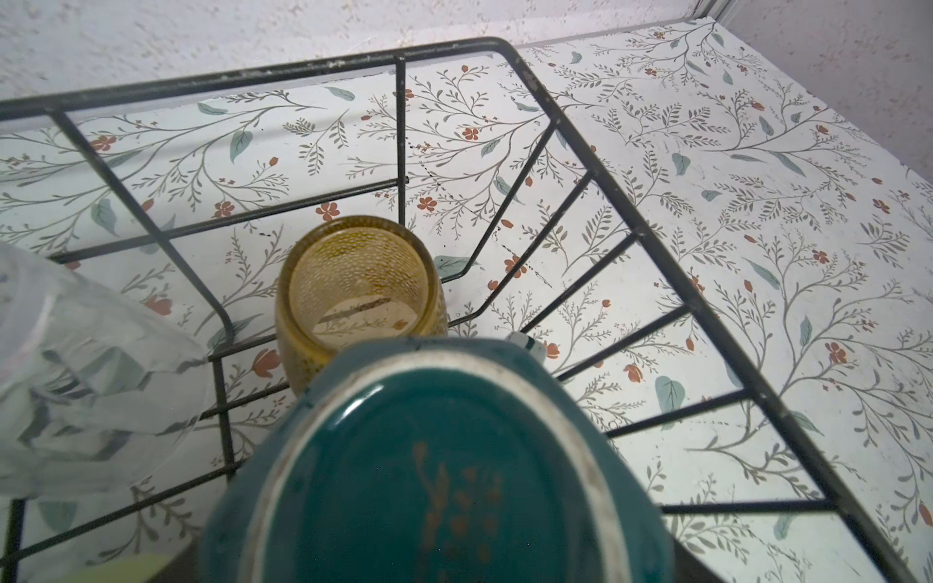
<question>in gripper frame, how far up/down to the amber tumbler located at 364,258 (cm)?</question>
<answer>4.4 cm up</answer>
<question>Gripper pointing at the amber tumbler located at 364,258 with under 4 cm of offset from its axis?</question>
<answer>no</answer>
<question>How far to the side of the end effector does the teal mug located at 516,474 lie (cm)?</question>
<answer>1.5 cm right</answer>
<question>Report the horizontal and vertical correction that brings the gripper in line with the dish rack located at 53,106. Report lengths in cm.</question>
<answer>11.9 cm left, 9.0 cm up</answer>
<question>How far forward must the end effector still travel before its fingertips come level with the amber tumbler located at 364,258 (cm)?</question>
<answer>4.9 cm</answer>
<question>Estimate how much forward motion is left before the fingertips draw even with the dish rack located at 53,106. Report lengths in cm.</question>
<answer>5.5 cm</answer>
